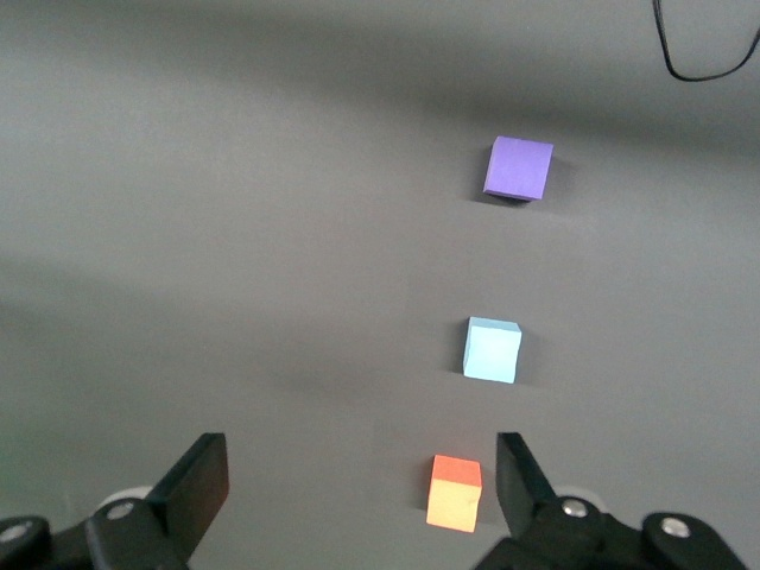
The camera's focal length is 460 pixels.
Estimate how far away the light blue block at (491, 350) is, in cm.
52.1
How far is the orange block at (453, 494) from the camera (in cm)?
56.0
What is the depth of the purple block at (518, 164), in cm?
50.8
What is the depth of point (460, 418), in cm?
61.6
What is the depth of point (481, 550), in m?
0.635
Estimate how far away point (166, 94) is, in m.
0.619
